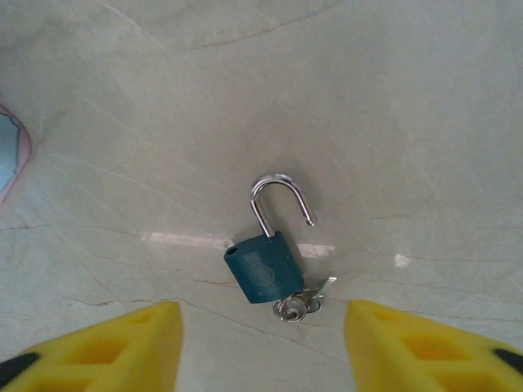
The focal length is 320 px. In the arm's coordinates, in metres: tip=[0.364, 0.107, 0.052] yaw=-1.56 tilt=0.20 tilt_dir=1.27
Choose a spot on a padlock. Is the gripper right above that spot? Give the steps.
Padlock: at (262, 265)
Where the gripper would land: (277, 260)
Error right in the image ≈ -0.006 m
Error up in the image ≈ -0.003 m
Image right, in the arm's axes = (cos(yaw), sin(yaw)) = (cos(-1.56), sin(-1.56)) = (0.011, -1.000)
Image up, in the arm's axes = (-sin(yaw), cos(yaw)) = (1.000, 0.011)
Move = error right × image right + error up × image up = -0.006 × (0.011, -1.000) + (-0.003) × (1.000, 0.011) = (-0.003, 0.006) m
Goal = tip + move = (0.364, 0.107) + (-0.003, 0.006) = (0.361, 0.113) m
Distance to move = √((-0.003)² + 0.006²) = 0.007 m
Lined up (within 0.02 m)? 0.007 < 0.02, so yes
